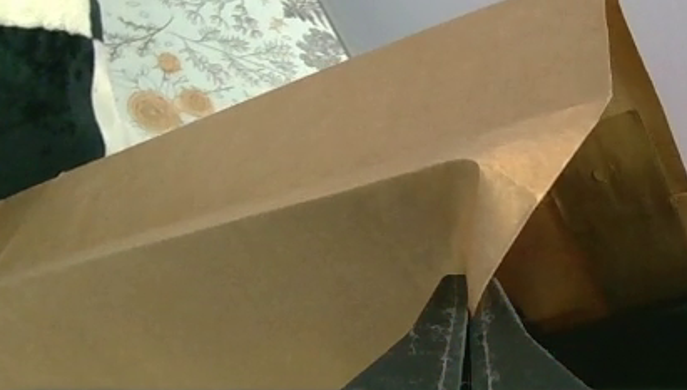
### Please report the distance between the lens and the point at [167, 379]. Use mm. Leave out the unit.
199

### What is the Euclidean distance between the point at [166, 41] and the point at [321, 46], in mm? Leave out the unit.
177

### What distance separates the point at [166, 41] from the camera, in mm? Leave out the unit.
623

